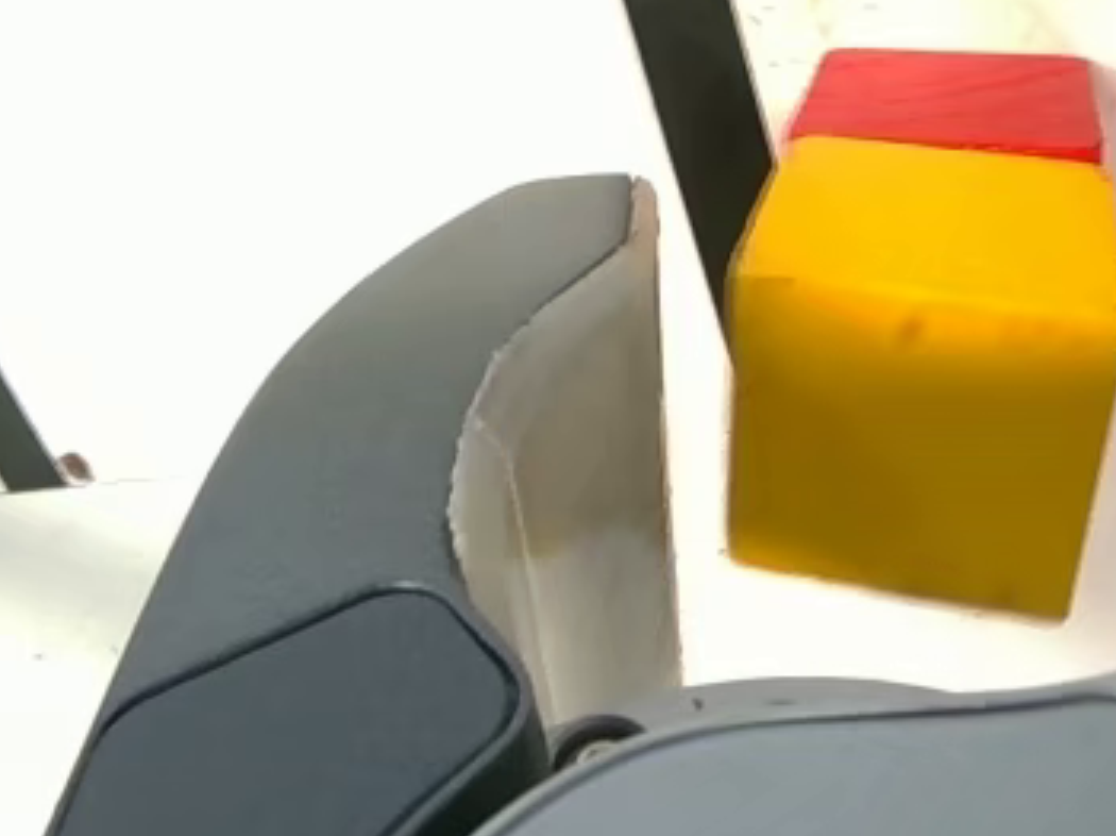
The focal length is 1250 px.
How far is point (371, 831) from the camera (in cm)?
6.2
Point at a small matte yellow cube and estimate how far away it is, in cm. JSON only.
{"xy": [926, 374], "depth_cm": 13.1}
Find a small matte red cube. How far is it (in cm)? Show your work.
Location: (942, 110)
Edges: (808, 90), (1098, 110)
Size in the image = √((1098 - 808)² + (110 - 90)²) = 291 px
Physical size ≈ 4.0 cm
Depth = focal length · physical size / size in the image = 1250 · 4.0 / 291 = 17.2 cm
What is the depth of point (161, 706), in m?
0.07
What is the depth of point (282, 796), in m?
0.06
